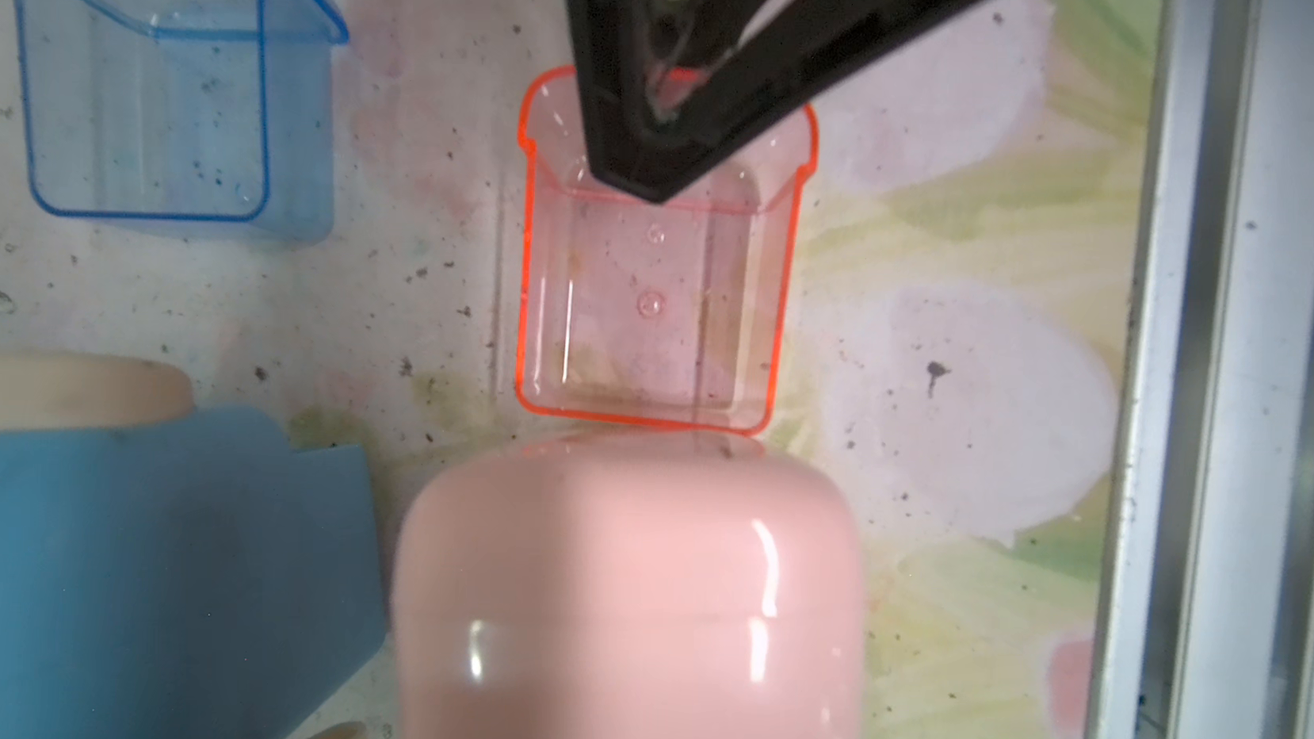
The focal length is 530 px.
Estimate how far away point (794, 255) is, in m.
0.13
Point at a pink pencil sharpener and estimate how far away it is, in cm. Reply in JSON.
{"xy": [624, 629], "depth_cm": 5.4}
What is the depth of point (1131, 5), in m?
0.12
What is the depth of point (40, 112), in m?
0.13
